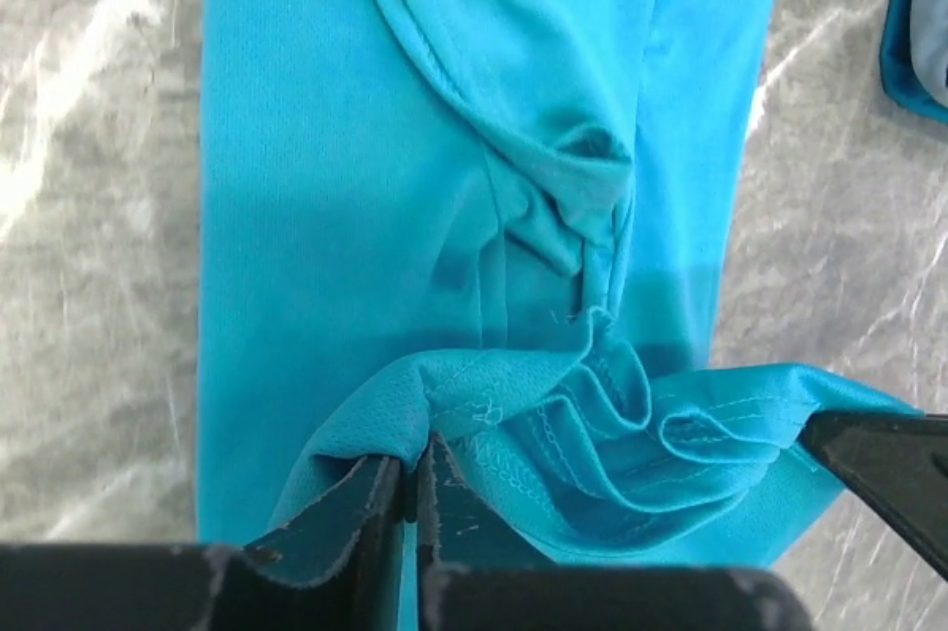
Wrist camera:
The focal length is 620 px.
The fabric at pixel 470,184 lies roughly 10 cm from the fingertips.
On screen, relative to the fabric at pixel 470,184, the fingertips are lower.
